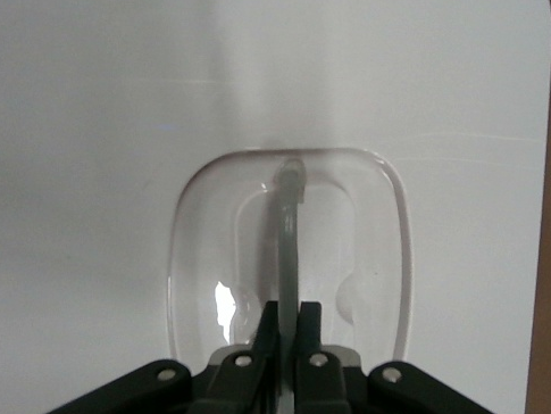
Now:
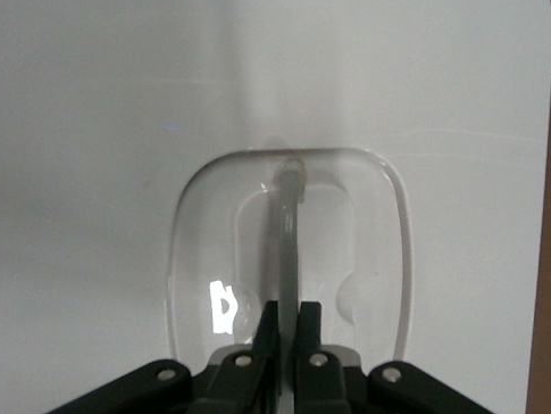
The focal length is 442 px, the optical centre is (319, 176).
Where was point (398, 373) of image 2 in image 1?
on the gripper
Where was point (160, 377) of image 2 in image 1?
on the gripper
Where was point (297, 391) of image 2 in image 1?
on the gripper
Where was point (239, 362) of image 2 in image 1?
on the gripper
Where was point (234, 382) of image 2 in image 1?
on the gripper
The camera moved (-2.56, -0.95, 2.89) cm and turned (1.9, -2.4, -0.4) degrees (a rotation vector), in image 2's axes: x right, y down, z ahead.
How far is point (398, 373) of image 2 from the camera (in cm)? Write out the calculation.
In image 1: it moves with the camera, so can't triangulate
Depth by eye: about 11.0 cm
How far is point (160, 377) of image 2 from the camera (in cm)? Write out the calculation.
In image 1: it moves with the camera, so can't triangulate
Depth by eye: about 10.9 cm
